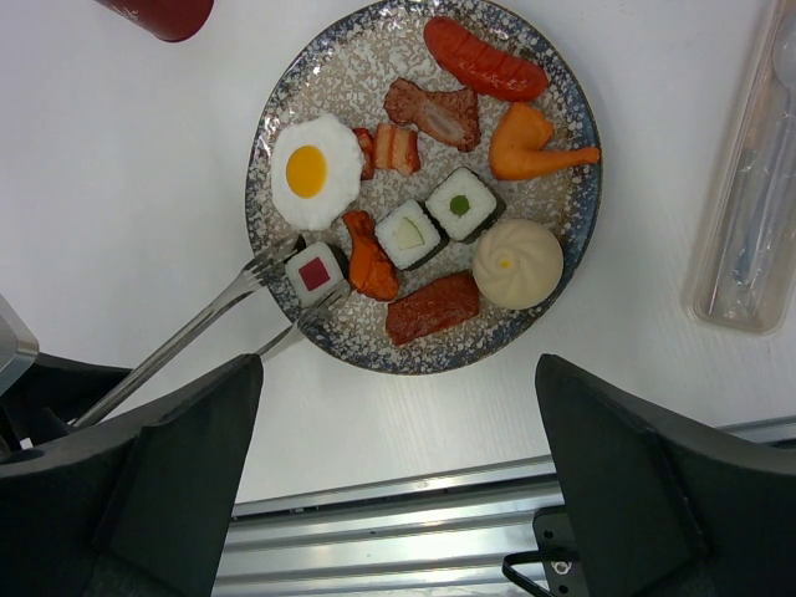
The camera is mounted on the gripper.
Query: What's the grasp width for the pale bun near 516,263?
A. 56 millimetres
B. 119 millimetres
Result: A. 56 millimetres
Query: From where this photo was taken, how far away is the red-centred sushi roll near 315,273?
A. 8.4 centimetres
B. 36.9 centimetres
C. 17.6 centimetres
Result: B. 36.9 centimetres
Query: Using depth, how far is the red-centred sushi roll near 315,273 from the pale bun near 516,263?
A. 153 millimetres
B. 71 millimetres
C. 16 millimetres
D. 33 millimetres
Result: A. 153 millimetres
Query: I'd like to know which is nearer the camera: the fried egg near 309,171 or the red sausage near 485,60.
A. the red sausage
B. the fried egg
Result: A. the red sausage
